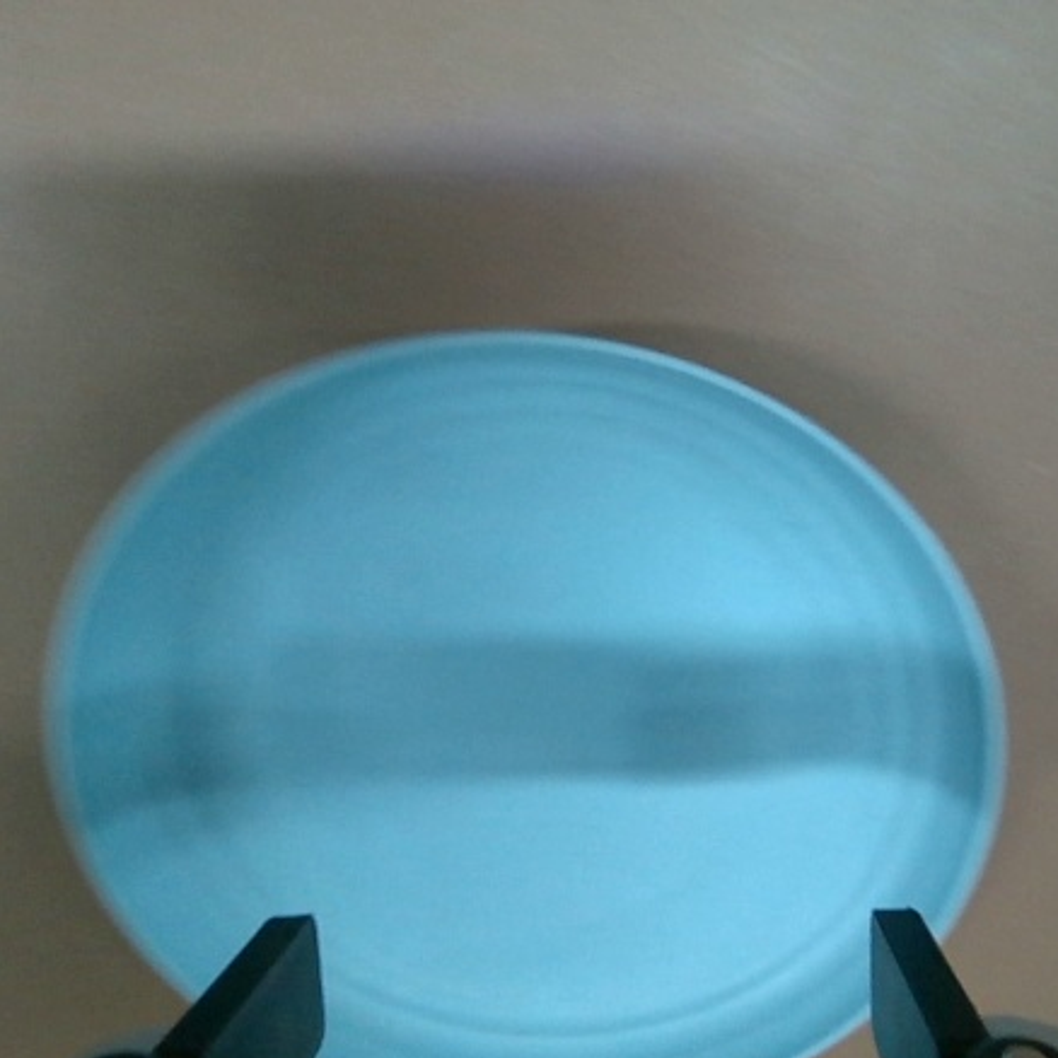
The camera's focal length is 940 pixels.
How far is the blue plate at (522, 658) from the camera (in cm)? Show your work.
True size ~ 21.6 cm
Opposite edges: (49, 728), (1001, 728)
Size in pixels = 1001 - 49 = 952 px
Depth = focal length * true size / size in pixels = 940 * 21.6 / 952 = 21.3 cm
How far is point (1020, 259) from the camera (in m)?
0.18
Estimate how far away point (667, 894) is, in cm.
23.5
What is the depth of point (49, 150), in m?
0.17
